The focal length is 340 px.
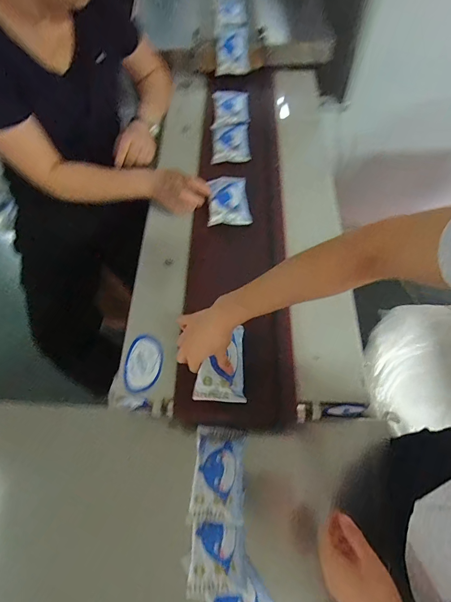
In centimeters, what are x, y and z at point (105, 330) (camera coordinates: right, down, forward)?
(-39.0, 9.7, 111.5)

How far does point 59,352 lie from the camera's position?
107.7 cm

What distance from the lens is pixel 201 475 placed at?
1.810 ft

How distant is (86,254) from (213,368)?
0.662m

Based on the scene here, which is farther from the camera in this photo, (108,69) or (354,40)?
(354,40)

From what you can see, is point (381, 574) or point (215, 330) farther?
point (215, 330)

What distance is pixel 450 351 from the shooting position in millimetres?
844

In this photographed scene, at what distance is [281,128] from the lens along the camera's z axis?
1.296 m

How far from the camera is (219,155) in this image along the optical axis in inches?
32.95

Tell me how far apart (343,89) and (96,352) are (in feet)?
4.258

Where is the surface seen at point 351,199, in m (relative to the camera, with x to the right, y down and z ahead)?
(0.637, -0.510, 1.735)

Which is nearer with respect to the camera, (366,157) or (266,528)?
(266,528)

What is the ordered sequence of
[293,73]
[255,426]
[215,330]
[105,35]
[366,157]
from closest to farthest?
[215,330]
[255,426]
[105,35]
[293,73]
[366,157]

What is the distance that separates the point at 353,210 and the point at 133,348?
5.070 feet

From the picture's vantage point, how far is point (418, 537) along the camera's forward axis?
36.7cm

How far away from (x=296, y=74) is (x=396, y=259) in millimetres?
903

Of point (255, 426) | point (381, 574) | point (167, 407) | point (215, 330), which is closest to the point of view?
point (381, 574)

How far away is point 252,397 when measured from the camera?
2.244 ft

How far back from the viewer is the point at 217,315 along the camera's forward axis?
1.578 ft

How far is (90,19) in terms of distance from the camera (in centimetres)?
72.5

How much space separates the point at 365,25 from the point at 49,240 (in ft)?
3.521

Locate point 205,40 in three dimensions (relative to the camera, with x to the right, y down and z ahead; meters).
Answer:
(-0.060, -0.762, 1.006)

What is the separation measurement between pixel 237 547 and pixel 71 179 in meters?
0.741
